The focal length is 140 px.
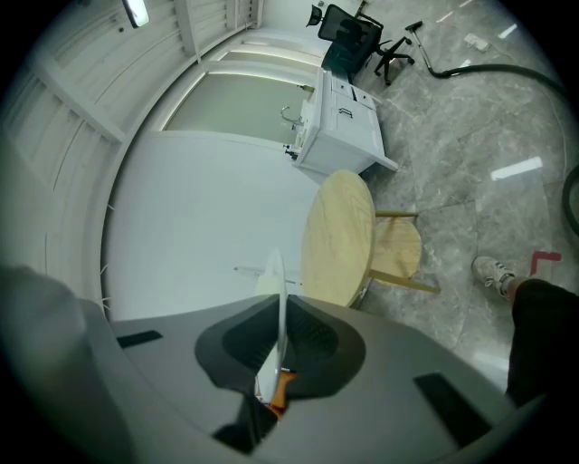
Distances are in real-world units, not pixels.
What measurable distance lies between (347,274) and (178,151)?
66.10 inches

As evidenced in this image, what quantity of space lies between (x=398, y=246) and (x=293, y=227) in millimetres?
794

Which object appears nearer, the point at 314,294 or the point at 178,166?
the point at 314,294

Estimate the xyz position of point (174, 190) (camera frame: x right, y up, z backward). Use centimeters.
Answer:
(-104.5, 34.8, -100.7)

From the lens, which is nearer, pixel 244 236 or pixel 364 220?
pixel 364 220

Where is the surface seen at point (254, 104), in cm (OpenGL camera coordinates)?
(-42.6, 153.8, -132.3)

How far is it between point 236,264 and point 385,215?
1.114 meters

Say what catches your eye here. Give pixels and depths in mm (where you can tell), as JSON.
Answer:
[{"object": "plate", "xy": [282, 310]}, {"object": "table", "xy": [339, 237], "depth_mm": 424}]

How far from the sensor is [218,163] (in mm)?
1099

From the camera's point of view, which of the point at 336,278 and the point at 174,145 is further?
the point at 174,145

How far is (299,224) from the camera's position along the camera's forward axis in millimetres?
1195

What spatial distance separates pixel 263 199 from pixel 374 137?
42.76 inches

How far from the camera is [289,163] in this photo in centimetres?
122.0

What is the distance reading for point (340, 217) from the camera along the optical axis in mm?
439

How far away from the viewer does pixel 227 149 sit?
1.122m

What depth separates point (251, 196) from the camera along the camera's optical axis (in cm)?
113.6

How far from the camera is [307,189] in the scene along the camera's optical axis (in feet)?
4.037

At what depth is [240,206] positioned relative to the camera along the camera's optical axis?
1.111 meters
